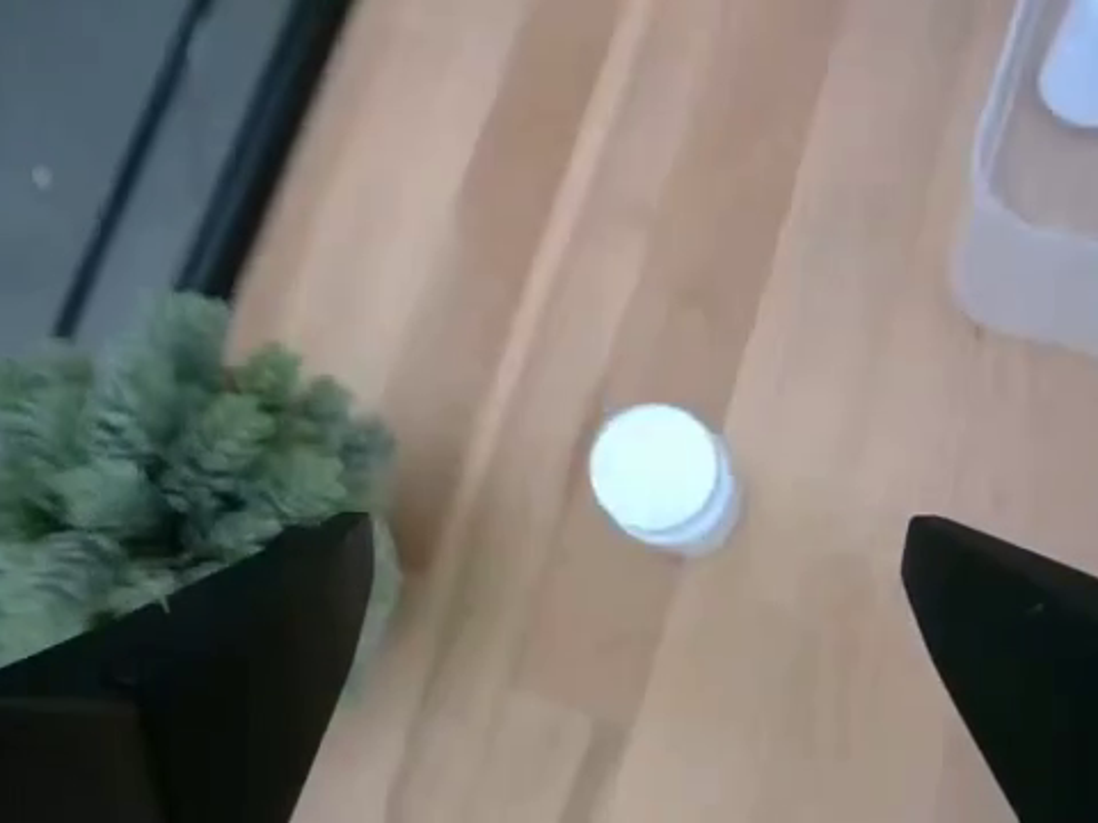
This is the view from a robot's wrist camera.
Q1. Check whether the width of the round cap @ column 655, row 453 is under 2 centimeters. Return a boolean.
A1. false

